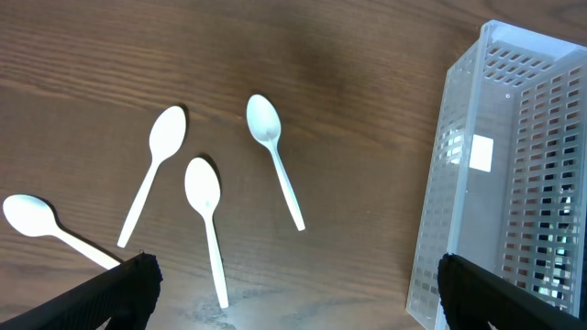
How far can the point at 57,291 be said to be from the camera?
317mm

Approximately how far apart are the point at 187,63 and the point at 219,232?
0.695 ft

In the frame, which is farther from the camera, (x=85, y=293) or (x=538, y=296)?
(x=538, y=296)

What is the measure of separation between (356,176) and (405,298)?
156mm

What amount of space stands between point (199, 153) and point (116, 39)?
18.0 centimetres

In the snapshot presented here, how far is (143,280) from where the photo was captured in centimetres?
8.8

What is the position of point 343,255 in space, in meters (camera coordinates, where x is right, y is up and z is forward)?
(0.056, -0.105, 0.352)

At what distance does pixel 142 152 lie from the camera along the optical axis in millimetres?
348

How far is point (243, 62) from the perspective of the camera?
37.8 cm

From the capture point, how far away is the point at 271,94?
0.375 metres

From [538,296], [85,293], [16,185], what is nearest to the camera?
[85,293]

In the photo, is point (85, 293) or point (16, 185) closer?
point (85, 293)

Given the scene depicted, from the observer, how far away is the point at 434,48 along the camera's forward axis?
40.8cm

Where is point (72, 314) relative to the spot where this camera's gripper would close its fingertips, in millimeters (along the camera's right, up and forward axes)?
(-46, 3, -34)

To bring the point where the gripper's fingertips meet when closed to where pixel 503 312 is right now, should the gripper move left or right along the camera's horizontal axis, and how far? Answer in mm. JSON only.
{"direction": "right", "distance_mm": 47}

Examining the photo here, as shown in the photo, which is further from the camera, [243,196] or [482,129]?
[482,129]

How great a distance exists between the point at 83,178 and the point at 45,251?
87 mm

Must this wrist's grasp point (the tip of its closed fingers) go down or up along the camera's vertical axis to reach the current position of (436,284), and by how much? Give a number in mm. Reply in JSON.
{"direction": "down", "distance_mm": 85}

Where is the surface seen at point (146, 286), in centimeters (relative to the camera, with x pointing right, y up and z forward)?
(-4.5, -3.6, 8.9)

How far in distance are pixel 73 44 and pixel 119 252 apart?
0.850 feet

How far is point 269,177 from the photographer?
0.358 m

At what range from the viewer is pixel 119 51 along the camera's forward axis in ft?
1.197

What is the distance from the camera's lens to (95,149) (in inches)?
13.52

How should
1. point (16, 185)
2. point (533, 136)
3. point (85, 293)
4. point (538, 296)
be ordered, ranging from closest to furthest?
1. point (85, 293)
2. point (538, 296)
3. point (16, 185)
4. point (533, 136)

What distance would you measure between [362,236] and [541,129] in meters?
0.250

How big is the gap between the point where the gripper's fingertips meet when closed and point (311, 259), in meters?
0.264

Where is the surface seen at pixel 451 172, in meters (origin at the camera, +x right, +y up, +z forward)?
(0.165, -0.007, 0.315)
